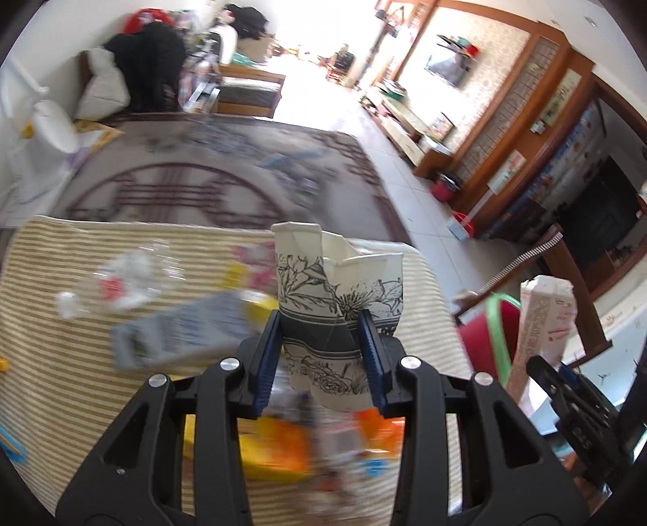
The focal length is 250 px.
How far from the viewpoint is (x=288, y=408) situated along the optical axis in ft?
0.633

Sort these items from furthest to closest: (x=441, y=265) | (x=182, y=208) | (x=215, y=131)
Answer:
(x=441, y=265) > (x=215, y=131) > (x=182, y=208)

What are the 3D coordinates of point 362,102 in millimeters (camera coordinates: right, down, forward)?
(649, -2396, 3404)

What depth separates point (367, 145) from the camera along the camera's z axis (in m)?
2.523

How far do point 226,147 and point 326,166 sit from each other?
8.71 inches

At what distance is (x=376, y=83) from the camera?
10.947 feet

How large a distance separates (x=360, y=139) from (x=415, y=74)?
64.79 inches

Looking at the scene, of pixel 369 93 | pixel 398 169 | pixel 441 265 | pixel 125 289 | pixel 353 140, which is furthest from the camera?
pixel 369 93

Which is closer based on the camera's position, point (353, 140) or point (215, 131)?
point (215, 131)

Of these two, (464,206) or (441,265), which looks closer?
(441,265)

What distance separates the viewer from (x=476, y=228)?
2.060 metres

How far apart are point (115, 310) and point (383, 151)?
9.276 ft

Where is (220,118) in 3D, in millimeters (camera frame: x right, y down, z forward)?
(-255, -342, 527)

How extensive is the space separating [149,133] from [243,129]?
23.1 cm

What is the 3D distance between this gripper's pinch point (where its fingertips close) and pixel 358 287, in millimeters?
33

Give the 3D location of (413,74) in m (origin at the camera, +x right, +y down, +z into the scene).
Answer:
(1.343, -2.632, 2.782)

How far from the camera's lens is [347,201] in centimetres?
47.6

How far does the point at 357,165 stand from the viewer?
58.0 cm

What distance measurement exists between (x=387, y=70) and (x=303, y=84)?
143.9 cm

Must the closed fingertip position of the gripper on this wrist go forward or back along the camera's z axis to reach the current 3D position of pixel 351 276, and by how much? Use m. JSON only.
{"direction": "back", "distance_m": 0.021}

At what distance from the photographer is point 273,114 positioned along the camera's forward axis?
5.813 ft

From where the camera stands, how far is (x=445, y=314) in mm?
385

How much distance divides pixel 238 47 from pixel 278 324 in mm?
3231

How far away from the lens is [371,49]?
137.70 inches

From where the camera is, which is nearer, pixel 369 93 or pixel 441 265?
pixel 441 265

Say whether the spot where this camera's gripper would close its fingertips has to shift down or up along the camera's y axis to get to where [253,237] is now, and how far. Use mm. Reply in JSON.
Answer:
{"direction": "up", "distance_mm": 59}

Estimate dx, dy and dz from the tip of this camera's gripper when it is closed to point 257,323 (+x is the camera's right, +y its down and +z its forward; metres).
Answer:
(-0.062, 0.033, 0.100)
